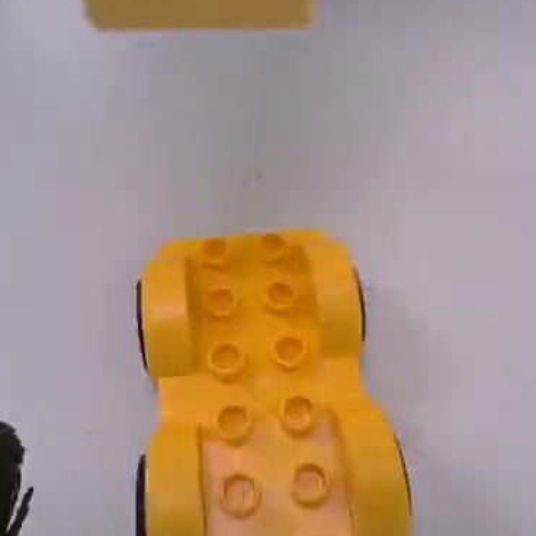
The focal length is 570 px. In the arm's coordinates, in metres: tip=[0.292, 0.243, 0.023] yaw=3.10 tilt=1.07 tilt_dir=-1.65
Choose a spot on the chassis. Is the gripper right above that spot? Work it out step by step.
Chassis: pixel (260, 397)
Going straight down, the gripper lands at: (282, 498)
Offset right in the image ≈ -0.005 m
Offset up in the image ≈ 0.024 m
Image right, in the arm's axes = (cos(yaw), sin(yaw)) = (cos(3.10), sin(3.10)) = (-0.999, 0.042)
Image up, in the arm's axes = (-sin(yaw), cos(yaw)) = (-0.042, -0.999)
Move = offset right * image right + offset up * image up = -0.005 * (-0.999, 0.042) + 0.024 * (-0.042, -0.999) = (0.004, -0.024) m
Target = tip + move = (0.292, 0.243) + (0.004, -0.024) = (0.296, 0.219) m
Distance to move = sqrt(0.004^2 + (-0.024)^2) = 0.024 m
Lined up (within 0.02 m)? 0.024 >= 0.02, so no
